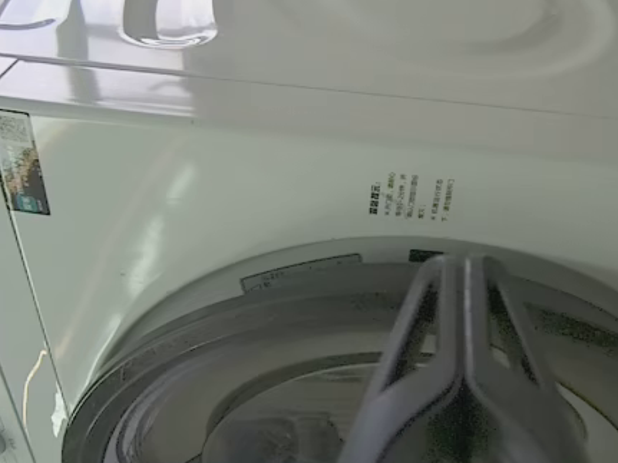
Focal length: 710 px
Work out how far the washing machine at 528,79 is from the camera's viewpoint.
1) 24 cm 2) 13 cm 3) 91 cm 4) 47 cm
4
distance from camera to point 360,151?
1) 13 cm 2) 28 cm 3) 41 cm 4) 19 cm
3
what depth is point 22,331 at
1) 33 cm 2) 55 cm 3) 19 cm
2
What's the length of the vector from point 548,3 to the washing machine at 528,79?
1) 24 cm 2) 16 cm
2
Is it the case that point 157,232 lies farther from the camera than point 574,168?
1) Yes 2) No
1
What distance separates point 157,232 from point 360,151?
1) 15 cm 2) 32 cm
1
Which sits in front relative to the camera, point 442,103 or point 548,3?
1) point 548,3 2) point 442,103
2
